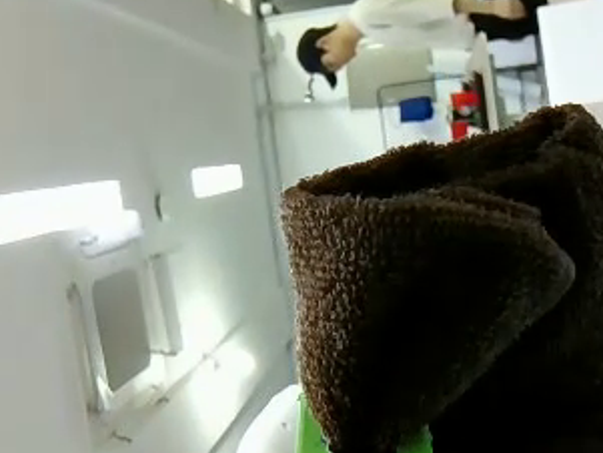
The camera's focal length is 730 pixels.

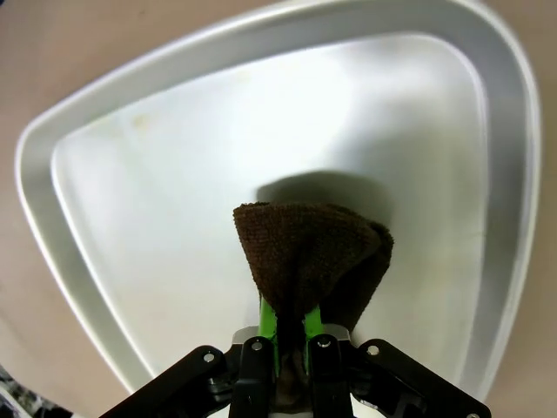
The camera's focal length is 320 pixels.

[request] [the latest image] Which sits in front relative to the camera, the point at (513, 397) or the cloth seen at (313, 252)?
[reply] the cloth seen at (313, 252)
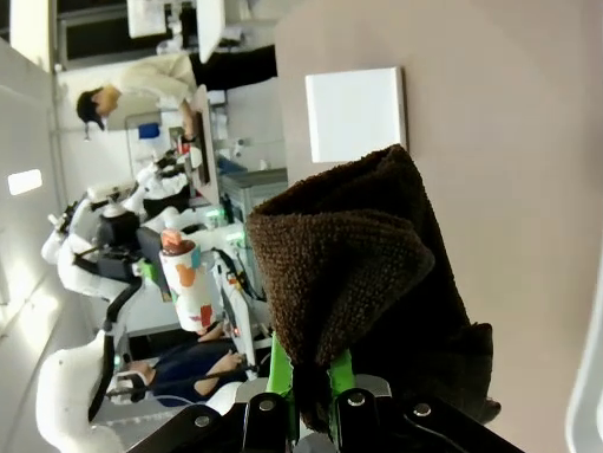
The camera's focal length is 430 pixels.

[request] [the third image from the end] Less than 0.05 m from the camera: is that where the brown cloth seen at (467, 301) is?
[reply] no
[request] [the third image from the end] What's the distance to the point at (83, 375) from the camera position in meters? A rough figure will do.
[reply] ~3.0 m
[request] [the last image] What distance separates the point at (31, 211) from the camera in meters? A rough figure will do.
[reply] ~4.0 m
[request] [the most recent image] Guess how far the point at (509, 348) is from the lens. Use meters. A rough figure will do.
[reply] ~0.4 m
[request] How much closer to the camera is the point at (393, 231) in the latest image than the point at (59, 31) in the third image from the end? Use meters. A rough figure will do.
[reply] 3.1 m
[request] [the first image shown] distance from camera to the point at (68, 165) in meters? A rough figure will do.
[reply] ~3.2 m
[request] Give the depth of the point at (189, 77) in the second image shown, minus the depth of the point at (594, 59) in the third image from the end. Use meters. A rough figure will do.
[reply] -0.5 m
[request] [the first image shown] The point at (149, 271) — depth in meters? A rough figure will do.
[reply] ~3.8 m
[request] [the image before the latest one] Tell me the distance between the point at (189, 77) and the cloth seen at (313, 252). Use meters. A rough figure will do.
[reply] ~0.1 m
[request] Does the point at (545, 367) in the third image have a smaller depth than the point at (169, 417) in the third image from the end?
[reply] yes
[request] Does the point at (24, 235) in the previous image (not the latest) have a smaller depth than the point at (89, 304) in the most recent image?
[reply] yes
